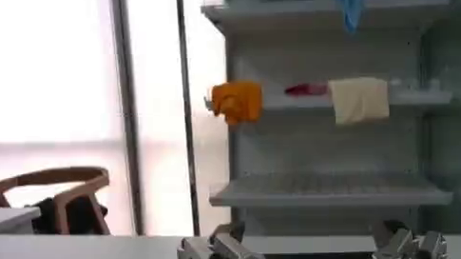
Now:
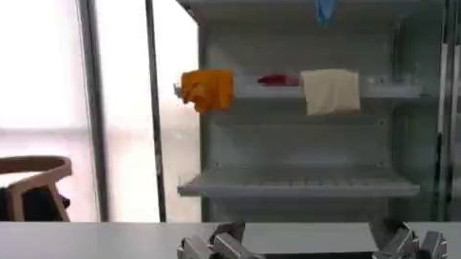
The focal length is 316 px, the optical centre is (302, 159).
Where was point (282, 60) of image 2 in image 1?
[308, 69]
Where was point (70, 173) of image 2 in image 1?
[108, 183]
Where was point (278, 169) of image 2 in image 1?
[307, 178]
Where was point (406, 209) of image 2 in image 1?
[439, 217]
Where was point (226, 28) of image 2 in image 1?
[253, 40]
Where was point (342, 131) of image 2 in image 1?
[370, 139]
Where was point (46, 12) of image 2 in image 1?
[86, 33]
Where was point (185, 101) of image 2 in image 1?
[216, 113]
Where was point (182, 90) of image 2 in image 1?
[213, 103]
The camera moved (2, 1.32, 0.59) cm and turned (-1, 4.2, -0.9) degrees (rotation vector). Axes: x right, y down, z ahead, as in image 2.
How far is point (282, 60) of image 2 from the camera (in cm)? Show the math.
Same point in image 1: (308, 69)
Lens distortion: small
Corrected for the turn = (308, 69) rotated by (1, -4.2, 0.9) degrees = (286, 63)
Shift in x = 286 - 282 = 4 px, too small to triangulate
Depth by eye ≈ 149.2 cm
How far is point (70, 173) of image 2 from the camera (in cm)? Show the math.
Same point in image 1: (108, 183)
Lens distortion: small
Corrected for the turn = (108, 183) rotated by (1, -4.2, 0.9) degrees = (74, 175)
Shift in x = 74 - 70 = 4 px, too small to triangulate
Depth by eye ≈ 160.9 cm
